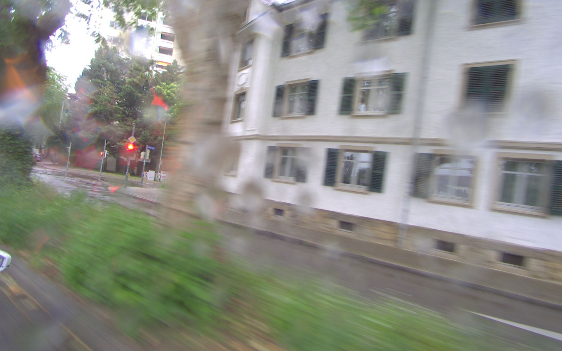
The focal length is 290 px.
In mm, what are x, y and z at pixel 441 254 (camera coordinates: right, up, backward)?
(5356, -2298, -9727)

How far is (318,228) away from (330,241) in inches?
93.8

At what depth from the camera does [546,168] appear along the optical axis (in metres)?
8.68

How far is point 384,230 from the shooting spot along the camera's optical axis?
35.3ft

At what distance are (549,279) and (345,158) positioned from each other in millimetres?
7487

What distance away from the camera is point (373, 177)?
1115 cm

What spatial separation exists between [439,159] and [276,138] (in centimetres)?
710

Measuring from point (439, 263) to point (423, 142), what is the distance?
13.4 feet

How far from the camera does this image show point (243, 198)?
14.8 m

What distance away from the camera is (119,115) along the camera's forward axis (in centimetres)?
4101

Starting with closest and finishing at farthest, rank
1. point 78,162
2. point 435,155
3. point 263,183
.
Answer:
point 435,155
point 263,183
point 78,162

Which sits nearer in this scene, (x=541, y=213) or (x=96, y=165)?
(x=541, y=213)

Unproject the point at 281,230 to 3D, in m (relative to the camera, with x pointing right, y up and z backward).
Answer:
(-0.02, -1.69, -10.86)

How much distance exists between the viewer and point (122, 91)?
148 ft

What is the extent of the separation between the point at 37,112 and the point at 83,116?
40.2 metres

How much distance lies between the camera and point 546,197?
8.53 meters

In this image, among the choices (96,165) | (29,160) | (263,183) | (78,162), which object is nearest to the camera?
(29,160)

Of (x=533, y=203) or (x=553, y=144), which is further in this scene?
(x=533, y=203)

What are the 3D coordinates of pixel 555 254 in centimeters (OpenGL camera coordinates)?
(783, -197, -826)

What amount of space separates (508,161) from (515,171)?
0.64 metres

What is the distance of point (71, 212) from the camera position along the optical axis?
530 cm

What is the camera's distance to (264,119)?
578 inches

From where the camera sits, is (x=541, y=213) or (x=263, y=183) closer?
(x=541, y=213)
